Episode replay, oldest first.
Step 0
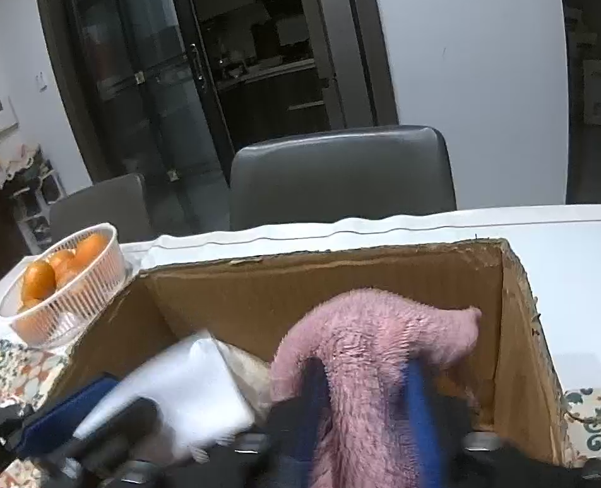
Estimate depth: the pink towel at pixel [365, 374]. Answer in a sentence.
The camera sees the pink towel at pixel [365, 374] at a depth of 0.1 m.
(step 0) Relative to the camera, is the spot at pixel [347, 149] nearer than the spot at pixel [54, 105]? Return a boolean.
True
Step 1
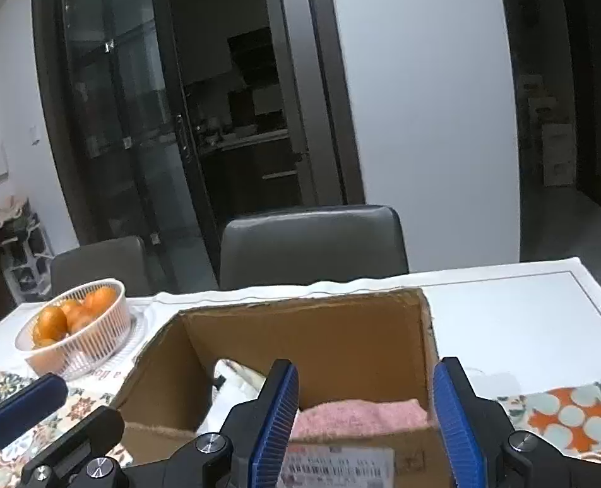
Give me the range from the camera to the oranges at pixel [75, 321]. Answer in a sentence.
The distance from the camera to the oranges at pixel [75, 321] is 0.6 m.
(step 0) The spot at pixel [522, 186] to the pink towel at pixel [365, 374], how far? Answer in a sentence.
Measured point to point, the spot at pixel [522, 186] and the pink towel at pixel [365, 374] are 1.3 m apart.
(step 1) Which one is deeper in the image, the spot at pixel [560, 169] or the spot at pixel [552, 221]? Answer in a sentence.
Of the spot at pixel [552, 221] and the spot at pixel [560, 169], the one sitting further away is the spot at pixel [560, 169].
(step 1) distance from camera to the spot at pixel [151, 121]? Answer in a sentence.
Relative to the camera, the spot at pixel [151, 121] sits at a depth of 1.7 m.
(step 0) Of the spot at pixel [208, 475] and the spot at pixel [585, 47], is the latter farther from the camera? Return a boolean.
True
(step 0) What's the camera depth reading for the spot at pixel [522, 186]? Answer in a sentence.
As far as I can tell, the spot at pixel [522, 186] is 1.2 m from the camera.
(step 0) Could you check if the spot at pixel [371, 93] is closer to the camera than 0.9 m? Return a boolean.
False
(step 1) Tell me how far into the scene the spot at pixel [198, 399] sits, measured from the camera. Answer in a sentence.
The spot at pixel [198, 399] has a depth from the camera of 0.4 m.
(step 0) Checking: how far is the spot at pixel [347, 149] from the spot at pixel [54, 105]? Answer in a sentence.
The spot at pixel [54, 105] lies at a distance from the spot at pixel [347, 149] of about 1.8 m.
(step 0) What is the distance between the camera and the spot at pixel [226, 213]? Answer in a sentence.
The camera depth at the spot at pixel [226, 213] is 1.8 m.
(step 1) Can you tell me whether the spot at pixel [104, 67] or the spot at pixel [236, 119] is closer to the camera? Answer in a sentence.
Of the spot at pixel [104, 67] and the spot at pixel [236, 119], the one in front from the camera's view is the spot at pixel [104, 67].
